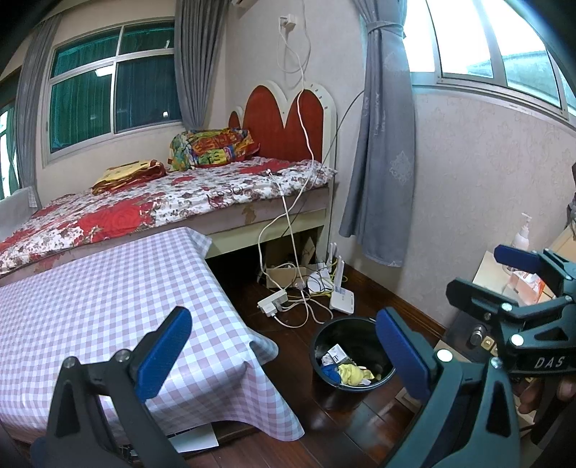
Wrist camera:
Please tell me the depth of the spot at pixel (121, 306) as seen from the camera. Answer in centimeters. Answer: 33.6 cm or so.
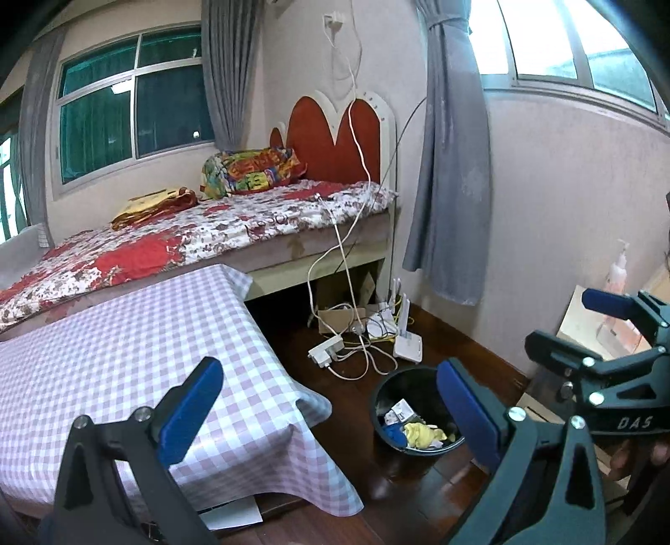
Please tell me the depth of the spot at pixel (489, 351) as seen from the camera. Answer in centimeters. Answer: 78.2 cm or so.
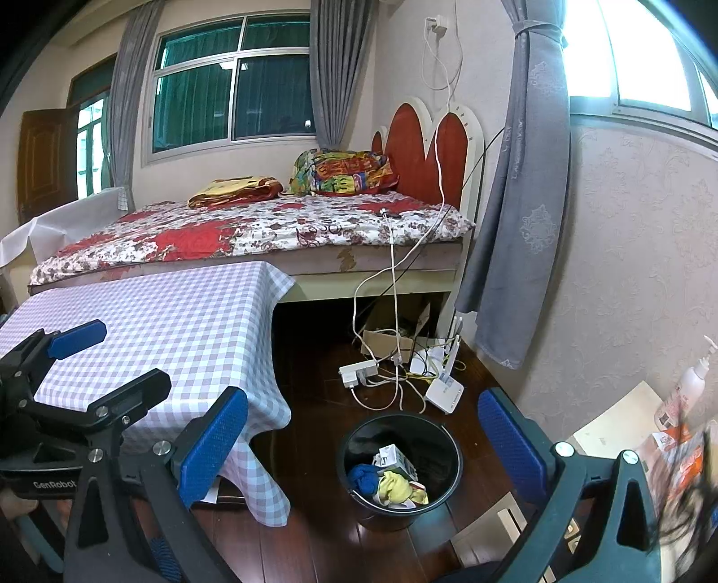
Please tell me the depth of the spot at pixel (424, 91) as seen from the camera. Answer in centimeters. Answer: 107.3 cm or so.
